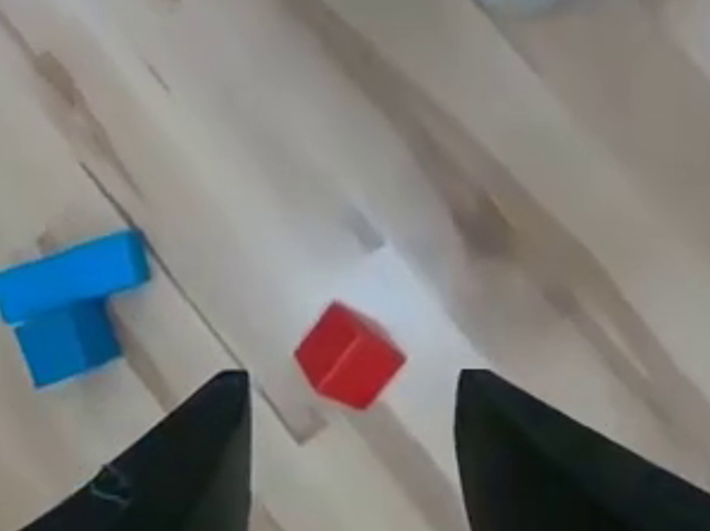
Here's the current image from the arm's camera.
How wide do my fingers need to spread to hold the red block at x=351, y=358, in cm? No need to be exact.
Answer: Approximately 4 centimeters.
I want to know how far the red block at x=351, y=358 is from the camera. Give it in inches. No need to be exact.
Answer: Looks like 13 inches.
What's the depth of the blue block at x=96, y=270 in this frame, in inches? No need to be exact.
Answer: Around 14 inches.
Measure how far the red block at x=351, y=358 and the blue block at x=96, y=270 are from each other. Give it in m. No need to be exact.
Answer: Around 0.12 meters, point to point.
